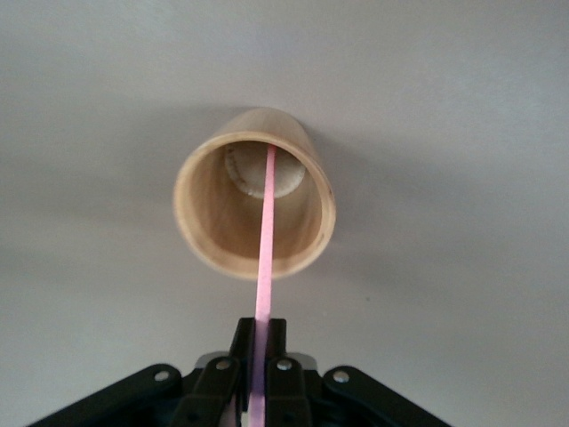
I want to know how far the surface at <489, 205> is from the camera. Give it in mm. It's about 296 millimeters away.
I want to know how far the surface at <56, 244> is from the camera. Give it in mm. It's about 307 millimeters away.
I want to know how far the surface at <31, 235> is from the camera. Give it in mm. It's about 304 millimeters away.
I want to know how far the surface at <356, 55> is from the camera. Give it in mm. It's about 250 millimeters away.
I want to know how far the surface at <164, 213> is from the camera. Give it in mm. It's about 298 millimeters away.
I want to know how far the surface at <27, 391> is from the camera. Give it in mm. It's about 373 millimeters away.
